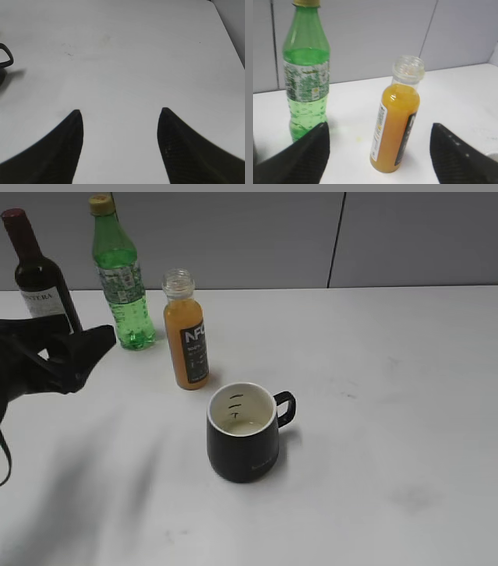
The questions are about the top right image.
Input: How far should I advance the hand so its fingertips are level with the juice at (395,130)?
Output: 11.3 centimetres
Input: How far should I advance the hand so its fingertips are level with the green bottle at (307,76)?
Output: 14.3 centimetres
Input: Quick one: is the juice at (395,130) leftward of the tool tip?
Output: no
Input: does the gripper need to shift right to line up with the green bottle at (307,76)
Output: no
